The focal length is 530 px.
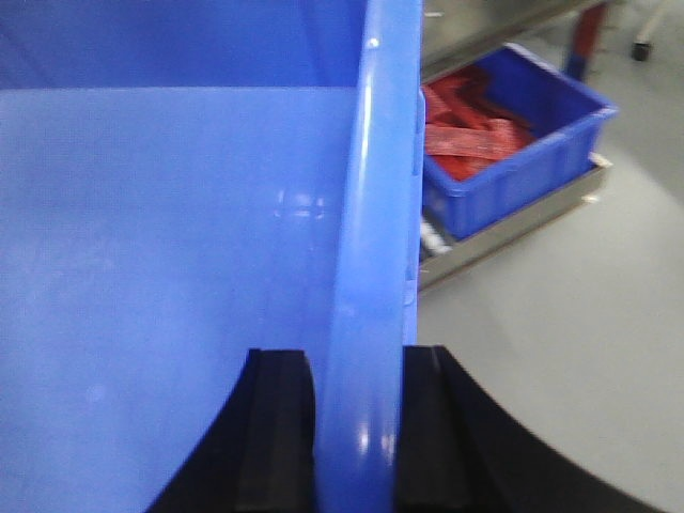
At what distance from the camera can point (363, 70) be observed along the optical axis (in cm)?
18.2

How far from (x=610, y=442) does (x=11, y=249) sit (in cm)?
113.9

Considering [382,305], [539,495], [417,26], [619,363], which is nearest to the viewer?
[539,495]

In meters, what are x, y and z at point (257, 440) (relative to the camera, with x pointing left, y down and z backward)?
(0.014, 0.033, -0.086)

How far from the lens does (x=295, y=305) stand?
283mm

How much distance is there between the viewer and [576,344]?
1.201m

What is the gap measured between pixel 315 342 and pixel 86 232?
15.7 cm

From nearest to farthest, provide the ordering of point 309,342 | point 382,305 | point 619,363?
point 382,305 → point 309,342 → point 619,363

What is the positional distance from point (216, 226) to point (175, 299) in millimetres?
48

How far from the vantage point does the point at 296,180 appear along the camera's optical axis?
1.020 ft

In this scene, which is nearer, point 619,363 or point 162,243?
point 162,243

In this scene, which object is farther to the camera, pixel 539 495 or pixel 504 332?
pixel 504 332

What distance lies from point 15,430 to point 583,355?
116.2 centimetres

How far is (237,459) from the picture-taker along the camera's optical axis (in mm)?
81

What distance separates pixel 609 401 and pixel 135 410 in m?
1.124

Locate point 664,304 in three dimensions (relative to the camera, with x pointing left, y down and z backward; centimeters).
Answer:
(-74.4, 15.2, -124.0)

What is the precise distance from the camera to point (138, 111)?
0.348 m

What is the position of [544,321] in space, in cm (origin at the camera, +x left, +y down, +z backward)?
(-47.4, 19.5, -125.5)

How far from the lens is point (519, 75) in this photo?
4.221 ft

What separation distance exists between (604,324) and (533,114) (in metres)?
0.523

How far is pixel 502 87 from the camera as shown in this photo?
4.411 feet

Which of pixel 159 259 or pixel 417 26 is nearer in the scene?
pixel 417 26

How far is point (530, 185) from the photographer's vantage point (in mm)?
1229
